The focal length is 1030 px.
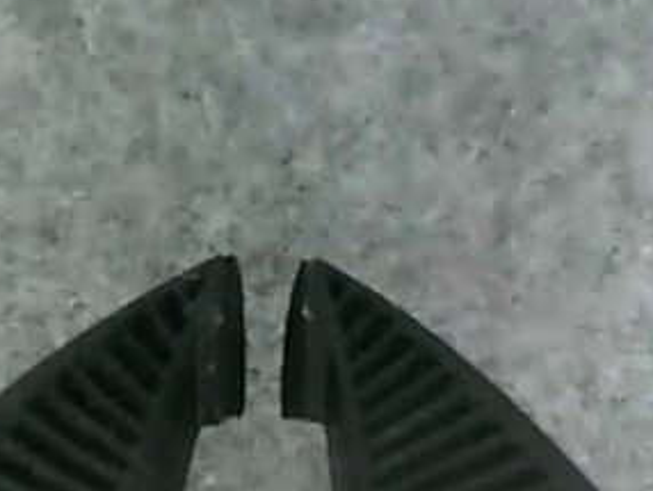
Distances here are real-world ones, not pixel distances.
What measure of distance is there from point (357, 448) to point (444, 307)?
0.035 meters

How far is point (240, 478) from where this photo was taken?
13.2cm

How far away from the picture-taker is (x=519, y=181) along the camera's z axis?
0.126 metres

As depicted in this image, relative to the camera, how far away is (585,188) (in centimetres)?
12.7

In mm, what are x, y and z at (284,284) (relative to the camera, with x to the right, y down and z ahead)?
(-5, 5, 126)

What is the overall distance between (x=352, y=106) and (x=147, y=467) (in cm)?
4.9

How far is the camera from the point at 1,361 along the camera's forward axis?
4.90 inches

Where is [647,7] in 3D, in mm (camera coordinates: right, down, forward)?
(39, -29, 123)

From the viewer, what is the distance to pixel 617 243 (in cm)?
13.0

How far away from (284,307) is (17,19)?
4.6 cm

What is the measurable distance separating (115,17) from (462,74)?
4.2cm

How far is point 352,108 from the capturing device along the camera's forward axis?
0.122 meters

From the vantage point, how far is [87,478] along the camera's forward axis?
0.093 m

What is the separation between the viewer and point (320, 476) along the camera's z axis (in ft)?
0.434

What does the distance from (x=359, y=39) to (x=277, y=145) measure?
0.052 feet

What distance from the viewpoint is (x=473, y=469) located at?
0.096m

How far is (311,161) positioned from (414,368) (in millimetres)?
29

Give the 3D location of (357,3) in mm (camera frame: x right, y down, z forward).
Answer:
(4, -28, 119)
